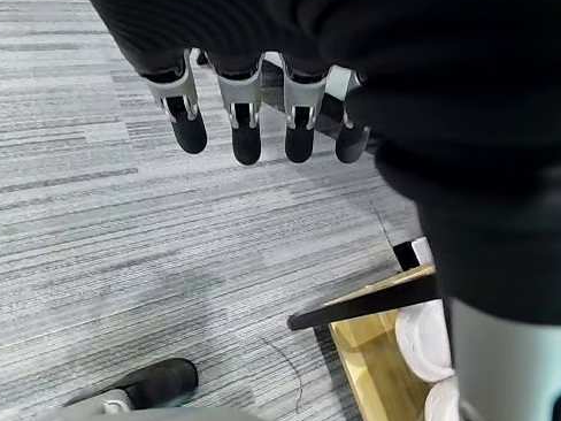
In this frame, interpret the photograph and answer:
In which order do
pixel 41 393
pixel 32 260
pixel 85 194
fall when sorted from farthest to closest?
pixel 85 194, pixel 32 260, pixel 41 393

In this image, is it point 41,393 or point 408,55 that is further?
point 41,393

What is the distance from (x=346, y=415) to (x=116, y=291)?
46.0 cm

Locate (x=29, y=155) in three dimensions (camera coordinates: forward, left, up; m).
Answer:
(0.598, 0.425, 0.092)

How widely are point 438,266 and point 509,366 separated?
0.020m

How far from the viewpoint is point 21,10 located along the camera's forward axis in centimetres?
69.0

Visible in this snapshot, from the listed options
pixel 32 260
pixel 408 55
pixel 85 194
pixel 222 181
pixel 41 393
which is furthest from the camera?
pixel 222 181

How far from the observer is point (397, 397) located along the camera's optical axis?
0.571 m

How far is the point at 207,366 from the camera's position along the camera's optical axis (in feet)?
1.911

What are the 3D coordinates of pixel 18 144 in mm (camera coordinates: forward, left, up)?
(598, 443, 112)

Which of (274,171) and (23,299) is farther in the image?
(274,171)

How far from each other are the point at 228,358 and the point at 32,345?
0.964ft

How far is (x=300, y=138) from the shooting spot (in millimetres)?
196

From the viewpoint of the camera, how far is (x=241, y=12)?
79 millimetres

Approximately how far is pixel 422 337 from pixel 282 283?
0.328 m

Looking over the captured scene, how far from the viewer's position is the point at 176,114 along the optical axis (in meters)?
0.161

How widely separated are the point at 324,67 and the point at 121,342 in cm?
55.1

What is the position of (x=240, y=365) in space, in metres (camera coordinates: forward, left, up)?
(0.603, 0.068, -0.265)

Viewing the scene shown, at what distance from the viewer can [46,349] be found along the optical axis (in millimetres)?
511

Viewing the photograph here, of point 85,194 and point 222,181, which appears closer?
point 85,194

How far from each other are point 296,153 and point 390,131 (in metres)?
0.147

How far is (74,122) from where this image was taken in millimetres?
646

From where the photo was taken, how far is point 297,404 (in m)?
0.617
